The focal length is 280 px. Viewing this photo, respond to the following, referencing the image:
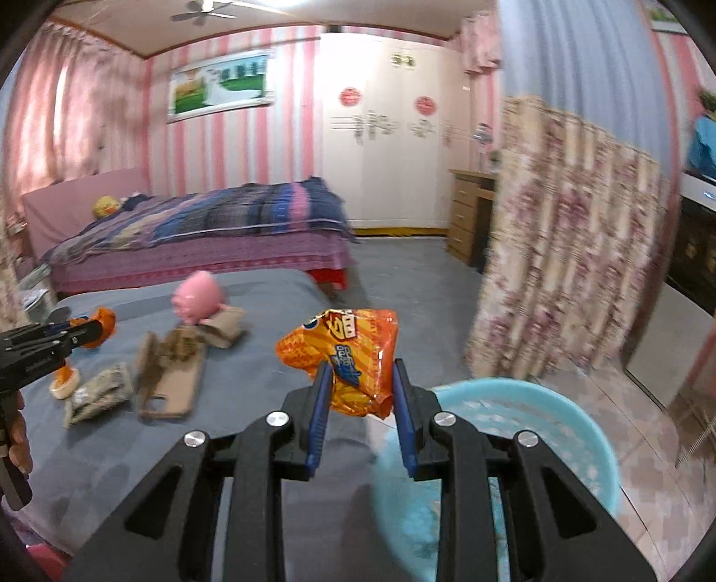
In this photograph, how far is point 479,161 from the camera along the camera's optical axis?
2291mm

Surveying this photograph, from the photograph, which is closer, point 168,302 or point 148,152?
point 168,302

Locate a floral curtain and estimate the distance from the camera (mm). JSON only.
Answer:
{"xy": [562, 250], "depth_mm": 662}

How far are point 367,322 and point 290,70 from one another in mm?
3475

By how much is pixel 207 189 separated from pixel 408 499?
3492 mm

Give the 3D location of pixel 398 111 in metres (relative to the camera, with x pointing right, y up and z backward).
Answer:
(0.392, 1.748, -2.284)

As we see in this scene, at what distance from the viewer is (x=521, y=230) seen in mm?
641

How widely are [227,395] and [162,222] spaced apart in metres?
1.409

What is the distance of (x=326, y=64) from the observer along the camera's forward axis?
1.973m

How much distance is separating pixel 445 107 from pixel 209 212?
2.469 m

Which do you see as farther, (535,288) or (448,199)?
(448,199)

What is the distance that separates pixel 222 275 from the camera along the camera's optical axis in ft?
1.814

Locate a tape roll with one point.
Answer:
[67, 387]

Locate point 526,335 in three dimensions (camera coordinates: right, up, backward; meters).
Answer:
(0.565, -0.146, -0.803)

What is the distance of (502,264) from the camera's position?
0.720 metres

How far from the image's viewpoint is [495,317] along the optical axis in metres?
0.772

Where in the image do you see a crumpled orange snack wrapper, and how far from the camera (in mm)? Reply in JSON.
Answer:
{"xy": [345, 354], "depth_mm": 123}

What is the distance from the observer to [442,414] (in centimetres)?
7.7

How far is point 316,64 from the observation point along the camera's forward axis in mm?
2387

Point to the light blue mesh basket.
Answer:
(562, 432)

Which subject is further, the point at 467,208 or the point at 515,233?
the point at 467,208
